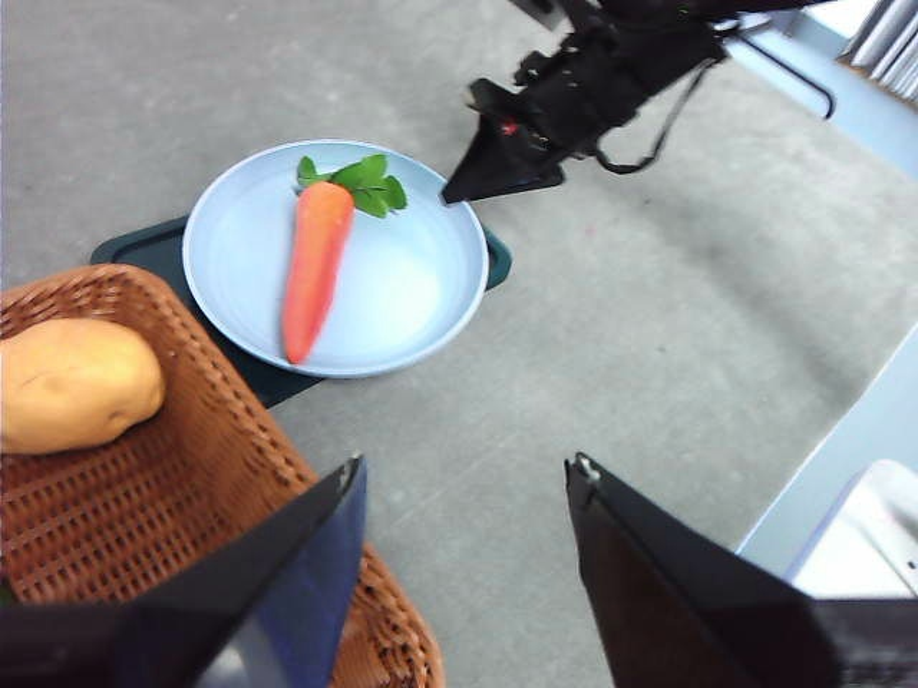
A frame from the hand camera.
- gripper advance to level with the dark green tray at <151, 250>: 33.3 cm
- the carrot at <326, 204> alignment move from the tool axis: 10.6 cm left; 0.0 cm up
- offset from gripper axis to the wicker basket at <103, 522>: 18.1 cm left; 12.5 cm down
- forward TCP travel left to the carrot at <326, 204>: 37.5 cm
